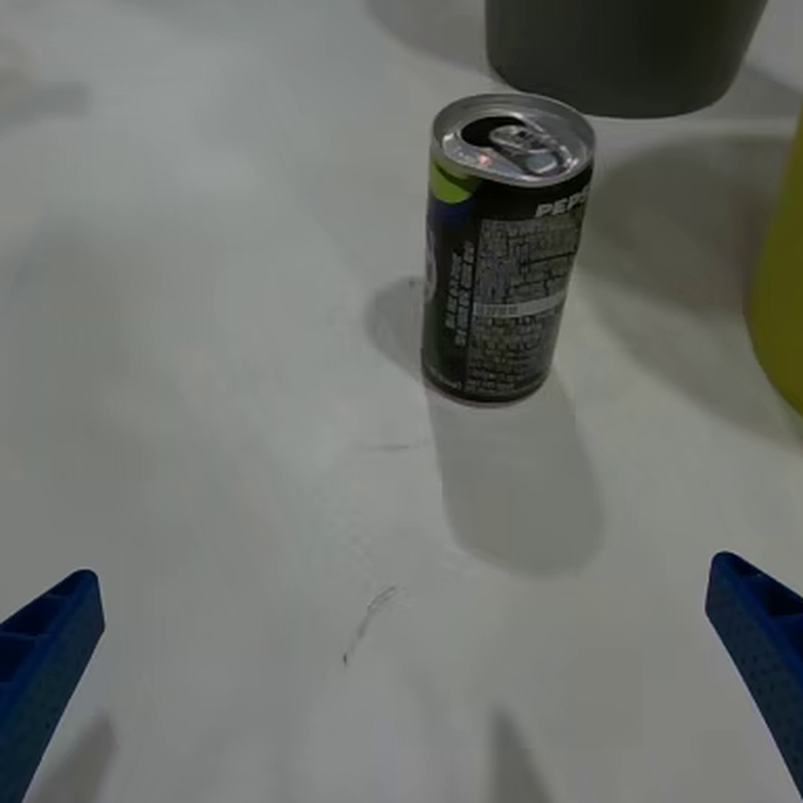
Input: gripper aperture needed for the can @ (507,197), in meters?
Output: I'd estimate 0.048 m.
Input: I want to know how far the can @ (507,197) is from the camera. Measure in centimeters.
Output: About 24.3 cm.
